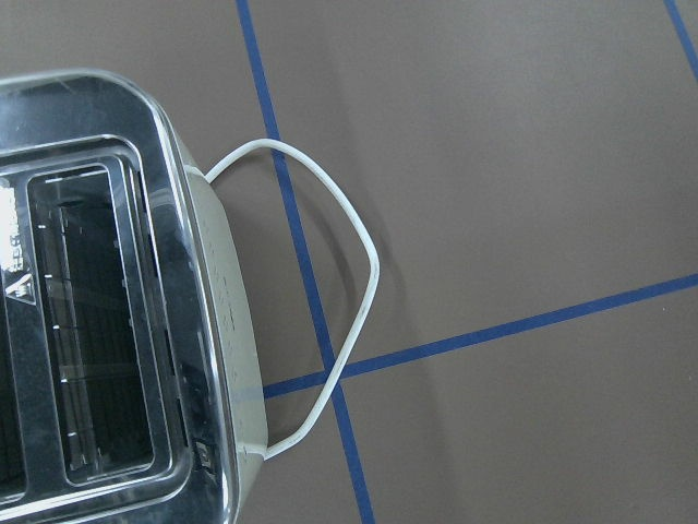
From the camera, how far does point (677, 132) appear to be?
466 millimetres

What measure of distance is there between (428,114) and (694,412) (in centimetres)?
34.1

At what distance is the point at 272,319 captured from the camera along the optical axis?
418 mm

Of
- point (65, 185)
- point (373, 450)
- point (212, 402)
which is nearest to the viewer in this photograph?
point (212, 402)

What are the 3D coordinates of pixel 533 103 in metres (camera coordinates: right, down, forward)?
(0.169, -0.147, 0.463)

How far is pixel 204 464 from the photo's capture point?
0.23 meters

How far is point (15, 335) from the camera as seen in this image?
228 millimetres

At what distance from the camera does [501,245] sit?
0.44 metres

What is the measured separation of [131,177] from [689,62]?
1.680 ft

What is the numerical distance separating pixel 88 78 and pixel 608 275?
414 mm

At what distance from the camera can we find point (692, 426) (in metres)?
0.42

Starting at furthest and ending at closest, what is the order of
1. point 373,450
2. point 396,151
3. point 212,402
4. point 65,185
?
point 396,151
point 373,450
point 65,185
point 212,402

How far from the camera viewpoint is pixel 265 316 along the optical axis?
418mm

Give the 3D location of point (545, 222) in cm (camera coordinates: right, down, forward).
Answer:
(17.3, -3.7, 44.5)

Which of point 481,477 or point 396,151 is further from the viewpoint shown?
point 396,151

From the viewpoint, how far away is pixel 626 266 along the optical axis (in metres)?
0.44

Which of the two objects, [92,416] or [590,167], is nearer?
[92,416]

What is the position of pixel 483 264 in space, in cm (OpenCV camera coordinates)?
(11.6, 0.0, 43.5)

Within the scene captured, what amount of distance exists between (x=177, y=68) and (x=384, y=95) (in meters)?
0.19

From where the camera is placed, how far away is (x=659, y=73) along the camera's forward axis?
475 mm

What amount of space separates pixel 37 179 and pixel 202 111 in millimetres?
220

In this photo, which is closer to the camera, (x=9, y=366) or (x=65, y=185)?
(x=9, y=366)

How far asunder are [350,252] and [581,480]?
0.27 m
